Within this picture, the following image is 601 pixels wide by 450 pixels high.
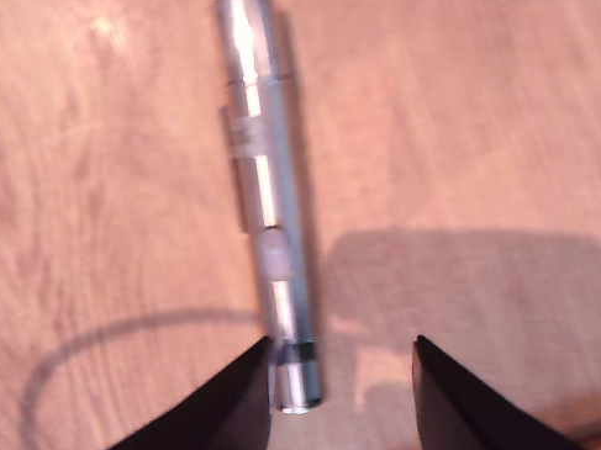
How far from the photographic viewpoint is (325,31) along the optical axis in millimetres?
161

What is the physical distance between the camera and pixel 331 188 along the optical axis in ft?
0.546

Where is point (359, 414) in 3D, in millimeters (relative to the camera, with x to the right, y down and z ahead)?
(19, 60, 176)

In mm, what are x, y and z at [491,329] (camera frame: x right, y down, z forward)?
(60, 33, 174)

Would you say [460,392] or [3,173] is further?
[3,173]

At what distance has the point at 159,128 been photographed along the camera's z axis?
16.3 centimetres

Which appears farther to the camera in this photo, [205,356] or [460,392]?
[205,356]

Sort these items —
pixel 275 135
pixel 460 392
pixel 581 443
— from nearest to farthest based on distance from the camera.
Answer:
pixel 460 392, pixel 275 135, pixel 581 443

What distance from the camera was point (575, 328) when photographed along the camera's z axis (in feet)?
0.574

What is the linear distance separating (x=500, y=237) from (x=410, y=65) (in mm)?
59

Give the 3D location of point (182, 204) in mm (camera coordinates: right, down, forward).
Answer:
(-34, -6, 166)

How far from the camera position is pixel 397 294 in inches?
6.75

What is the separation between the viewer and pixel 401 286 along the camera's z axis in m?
0.171

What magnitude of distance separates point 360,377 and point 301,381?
23 millimetres

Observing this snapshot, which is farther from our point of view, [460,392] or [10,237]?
[10,237]

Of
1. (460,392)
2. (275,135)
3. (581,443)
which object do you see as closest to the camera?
(460,392)

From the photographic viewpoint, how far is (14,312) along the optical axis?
168mm

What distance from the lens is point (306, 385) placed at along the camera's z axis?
0.161 meters

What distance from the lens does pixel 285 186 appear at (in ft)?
0.508

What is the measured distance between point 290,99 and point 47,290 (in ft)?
0.293

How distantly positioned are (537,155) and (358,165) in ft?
0.181

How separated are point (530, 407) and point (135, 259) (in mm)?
132

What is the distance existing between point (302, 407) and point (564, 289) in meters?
0.090
